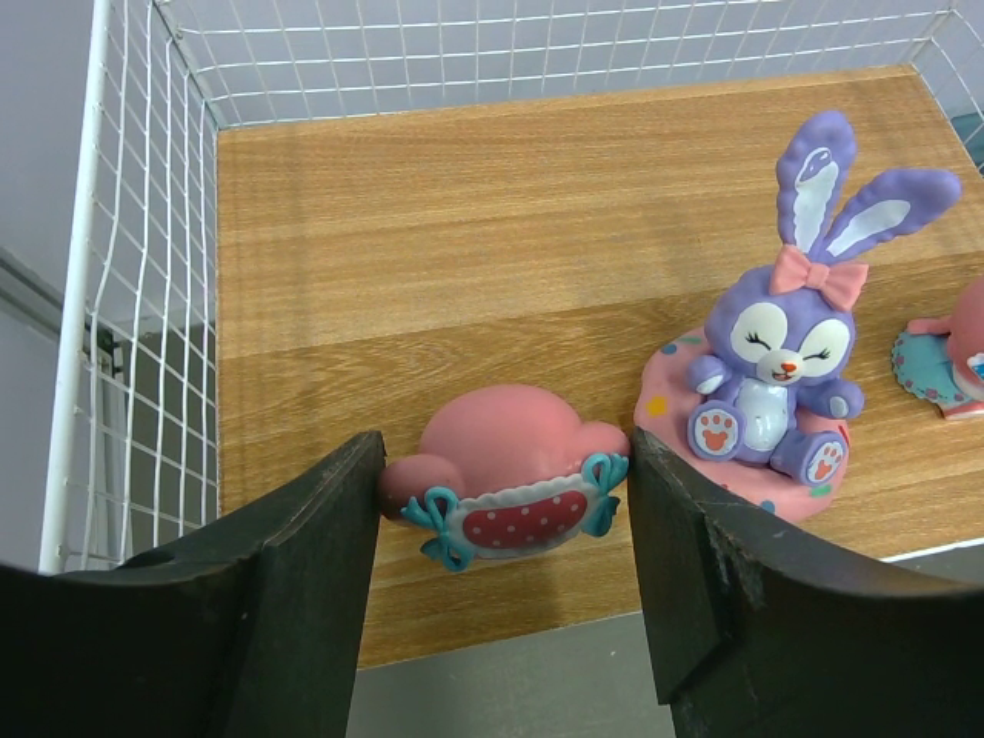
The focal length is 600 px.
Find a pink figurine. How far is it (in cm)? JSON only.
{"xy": [511, 475], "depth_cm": 12.8}
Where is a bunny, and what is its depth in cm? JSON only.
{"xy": [780, 329], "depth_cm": 14.9}
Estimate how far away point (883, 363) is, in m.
0.198
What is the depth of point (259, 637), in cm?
7.5
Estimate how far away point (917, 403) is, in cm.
19.3
